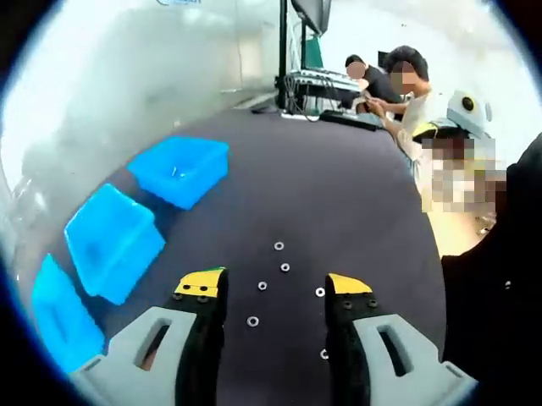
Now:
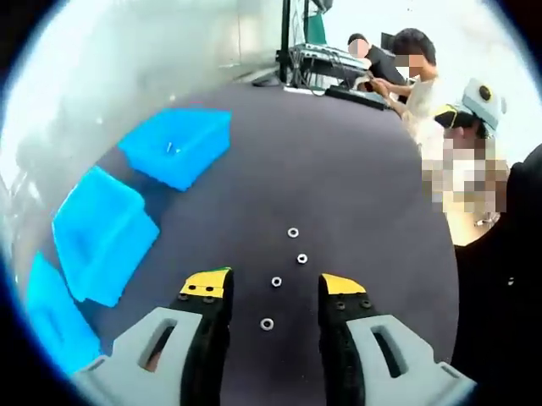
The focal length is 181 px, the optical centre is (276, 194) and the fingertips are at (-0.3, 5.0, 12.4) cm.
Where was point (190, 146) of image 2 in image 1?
[193, 171]
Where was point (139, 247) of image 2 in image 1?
[147, 255]
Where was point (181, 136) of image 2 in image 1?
[185, 162]
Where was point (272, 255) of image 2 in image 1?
[263, 264]
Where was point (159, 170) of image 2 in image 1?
[165, 191]
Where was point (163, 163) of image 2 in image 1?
[169, 185]
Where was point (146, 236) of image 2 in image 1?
[154, 247]
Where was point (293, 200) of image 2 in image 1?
[283, 219]
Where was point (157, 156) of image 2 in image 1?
[163, 178]
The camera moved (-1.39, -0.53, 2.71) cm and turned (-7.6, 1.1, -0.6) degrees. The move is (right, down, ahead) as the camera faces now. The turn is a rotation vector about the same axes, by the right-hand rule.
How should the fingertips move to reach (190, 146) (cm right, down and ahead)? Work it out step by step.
Match in image 1: (193, 171)
Lens distortion: too large to triangulate
Estimated depth ≈ 17.9 cm
Right of the camera ≈ -9.6 cm
Down from the camera ≈ -5.4 cm
From the fingertips = (right, down, depth) - fingertips = (-9.6, -5.4, 17.9) - (-0.3, 5.0, 12.4) = (-9.3, -10.4, 5.5) cm
Between the fingers? no
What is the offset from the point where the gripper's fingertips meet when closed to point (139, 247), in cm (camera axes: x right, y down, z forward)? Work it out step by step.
Match in image 1: (147, 255)
Lens distortion: too large to triangulate
Estimated depth ≈ 13.0 cm
Right of the camera ≈ -13.1 cm
Down from the camera ≈ 5.0 cm
From the fingertips = (right, down, depth) - fingertips = (-13.1, 5.0, 13.0) - (-0.3, 5.0, 12.4) = (-12.8, 0.0, 0.6) cm
Between the fingers? no
